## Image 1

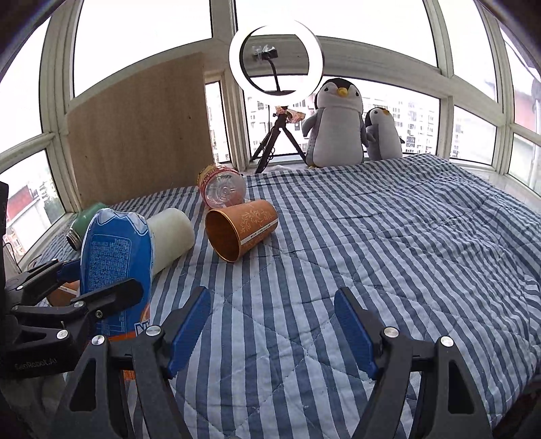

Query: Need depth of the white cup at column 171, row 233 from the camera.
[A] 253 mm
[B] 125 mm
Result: [A] 253 mm
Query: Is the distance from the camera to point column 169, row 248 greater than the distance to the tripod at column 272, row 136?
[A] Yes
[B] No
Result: [B] No
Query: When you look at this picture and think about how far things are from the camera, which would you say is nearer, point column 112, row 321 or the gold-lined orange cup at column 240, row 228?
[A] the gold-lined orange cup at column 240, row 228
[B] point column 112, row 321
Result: [B] point column 112, row 321
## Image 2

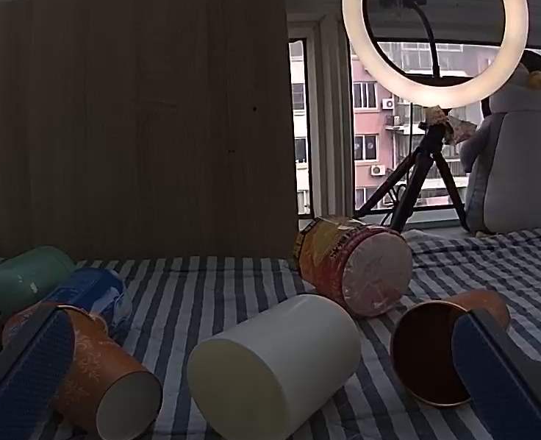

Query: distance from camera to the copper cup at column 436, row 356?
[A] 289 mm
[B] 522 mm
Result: [A] 289 mm
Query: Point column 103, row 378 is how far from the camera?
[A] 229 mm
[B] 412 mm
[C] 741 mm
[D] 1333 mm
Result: [A] 229 mm
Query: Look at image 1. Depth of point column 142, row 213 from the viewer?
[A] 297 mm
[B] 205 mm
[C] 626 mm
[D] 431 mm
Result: [D] 431 mm
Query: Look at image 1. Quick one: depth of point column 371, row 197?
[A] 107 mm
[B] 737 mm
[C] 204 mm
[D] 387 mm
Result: [D] 387 mm
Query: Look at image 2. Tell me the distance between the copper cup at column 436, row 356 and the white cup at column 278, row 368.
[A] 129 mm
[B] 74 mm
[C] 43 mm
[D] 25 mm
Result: [A] 129 mm
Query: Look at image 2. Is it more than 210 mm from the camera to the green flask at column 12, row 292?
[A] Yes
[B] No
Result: [A] Yes
